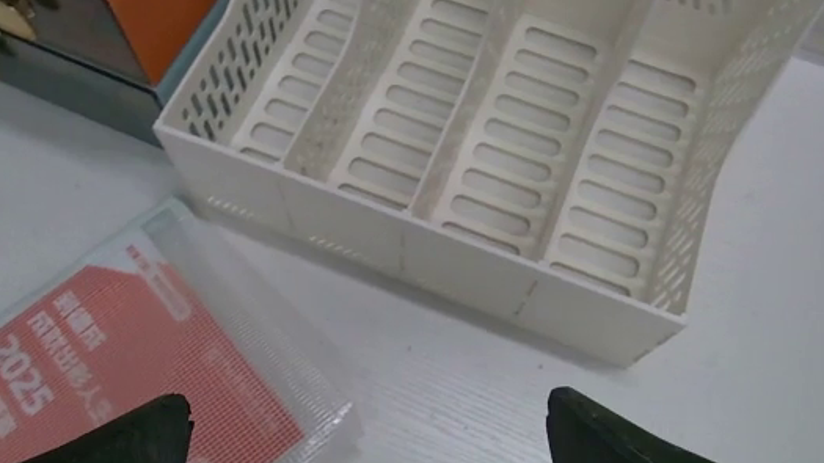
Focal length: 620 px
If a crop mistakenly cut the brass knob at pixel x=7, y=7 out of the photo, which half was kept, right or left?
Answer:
Right.
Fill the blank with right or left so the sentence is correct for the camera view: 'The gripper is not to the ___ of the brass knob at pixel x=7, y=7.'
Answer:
Left.
